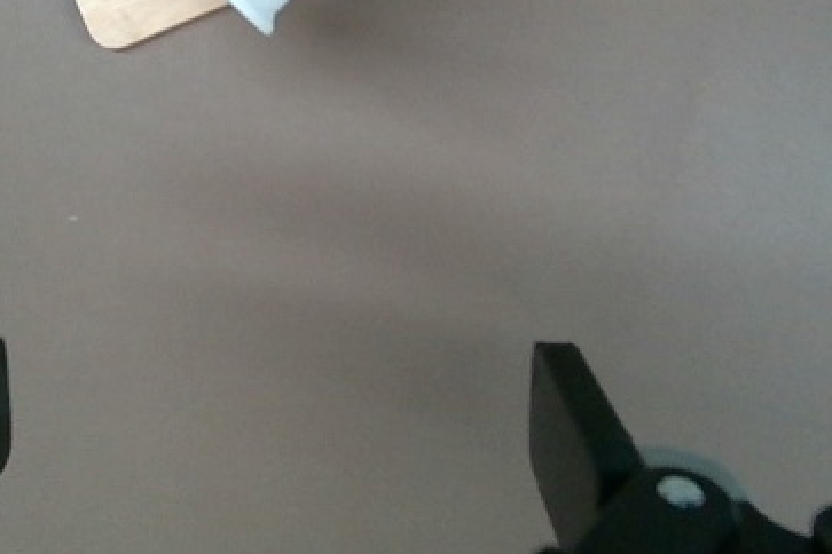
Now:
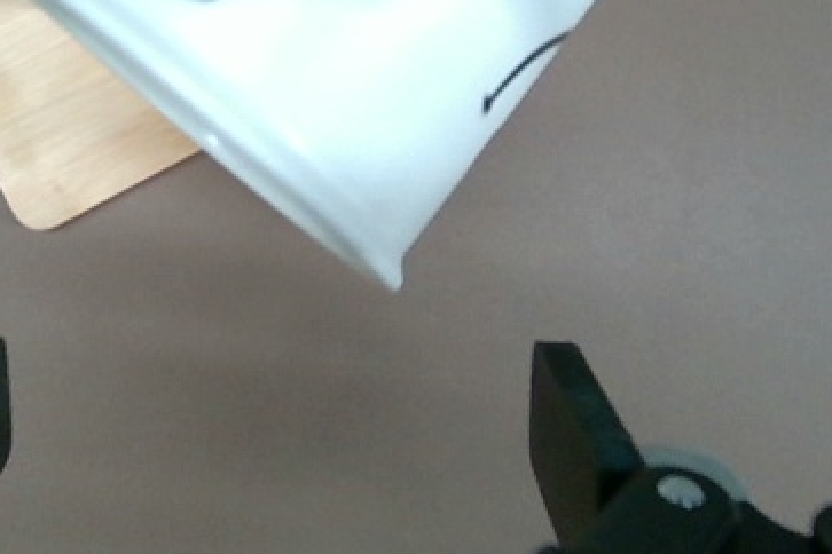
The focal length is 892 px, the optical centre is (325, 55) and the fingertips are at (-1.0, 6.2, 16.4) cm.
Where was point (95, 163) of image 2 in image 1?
out of view
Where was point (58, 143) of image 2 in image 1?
out of view
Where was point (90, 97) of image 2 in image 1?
out of view
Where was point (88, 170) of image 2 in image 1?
[151, 3]
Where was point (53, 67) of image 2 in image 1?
out of view
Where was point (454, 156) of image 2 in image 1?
out of view
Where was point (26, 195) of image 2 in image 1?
[100, 19]
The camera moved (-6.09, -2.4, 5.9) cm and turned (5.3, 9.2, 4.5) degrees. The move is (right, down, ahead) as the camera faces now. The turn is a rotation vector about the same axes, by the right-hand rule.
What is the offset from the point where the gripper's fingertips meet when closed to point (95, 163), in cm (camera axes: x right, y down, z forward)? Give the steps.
Match in image 1: out of view, so can't triangulate
Estimated depth ≈ 38.6 cm
Right of the camera = (x − centre x) × depth ÷ focal length = (95 − 325) × 38.6 ÷ 892 = -10.0 cm
Down from the camera = (y − centre y) × depth ÷ focal length = (163 − 55) × 38.6 ÷ 892 = 4.7 cm
Offset = (right, down, depth) − fingertips = (-10.0, 4.7, 38.6) − (-1.0, 6.2, 16.4) = (-9.0, -1.5, 22.2) cm
Between the fingers? no
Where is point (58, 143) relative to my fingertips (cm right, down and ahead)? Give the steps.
Match in image 1: out of view, so can't triangulate
Estimated depth ≈ 38.4 cm
Right of the camera = (x − centre x) × depth ÷ focal length = (58 − 325) × 38.4 ÷ 892 = -11.5 cm
Down from the camera = (y − centre y) × depth ÷ focal length = (143 − 55) × 38.4 ÷ 892 = 3.8 cm
Offset = (right, down, depth) − fingertips = (-11.5, 3.8, 38.4) − (-1.0, 6.2, 16.4) = (-10.5, -2.4, 22.0) cm
Between the fingers? no
